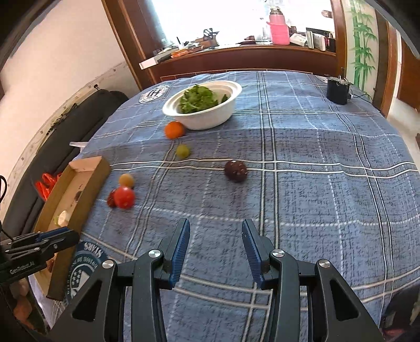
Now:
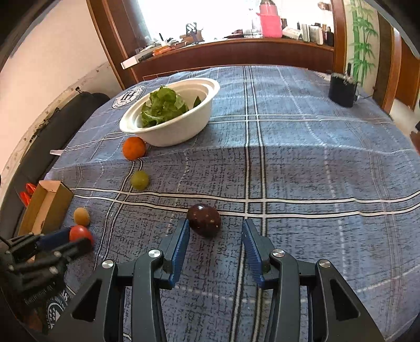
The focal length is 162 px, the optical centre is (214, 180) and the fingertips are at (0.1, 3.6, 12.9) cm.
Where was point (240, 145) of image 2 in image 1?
[257, 128]
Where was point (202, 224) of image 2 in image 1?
[236, 171]
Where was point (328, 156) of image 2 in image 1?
[319, 136]
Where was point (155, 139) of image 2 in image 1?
[193, 124]
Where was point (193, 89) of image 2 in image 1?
[218, 89]
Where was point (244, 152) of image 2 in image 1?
[260, 132]
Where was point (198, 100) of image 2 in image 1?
[225, 97]
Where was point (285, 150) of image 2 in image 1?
[289, 131]
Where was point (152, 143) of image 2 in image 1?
[189, 127]
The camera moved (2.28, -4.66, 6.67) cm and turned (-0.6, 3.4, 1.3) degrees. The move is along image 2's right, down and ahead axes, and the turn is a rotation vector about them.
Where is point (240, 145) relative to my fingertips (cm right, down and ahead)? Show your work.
Same point in image 1: (257, 128)
Lens distortion: too large to triangulate
Estimated depth ≈ 17.3 cm
Right of the camera ≈ 2.9 cm
Down from the camera ≈ -3.9 cm
From the fingertips = (right, down, depth) − fingertips = (2.9, -3.9, 17.3) − (0.1, 3.6, 12.9) = (2.8, -7.5, 4.4) cm
Would the fingertips close on that exact spot? no
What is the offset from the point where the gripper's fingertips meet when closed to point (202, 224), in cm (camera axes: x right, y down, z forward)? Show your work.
Same point in image 1: (236, 171)
Lens distortion: small
Without the rotation = (236, 171) rotated by (0.6, -3.4, -1.3) degrees = (226, 169)
Shift in y = 169 − 224 = -55 px
Pixels from centre = 169 − 180 = -11 px
Depth = (focal length × move down − pixels from centre × move ahead) ÷ shift = (162 × (-4.66) − (-11) × 6.67) ÷ (-55) = (-754.92 − (-73.37)) ÷ (-55) = -681.55 ÷ (-55) = 12.4 cm
Right of the camera = (x − centre x) × depth ÷ focal length = (202 − 214) × 12.4 ÷ 162 = -0.9 cm
Down from the camera = (y − centre y) × depth ÷ focal length = (224 − 180) × 12.4 ÷ 162 = 3.4 cm
From the fingertips = (right, down, depth) − fingertips = (-0.9, 3.4, 12.4) − (0.1, 3.6, 12.9) = (-1.0, -0.2, -0.5) cm
Would the fingertips close on that exact spot? yes
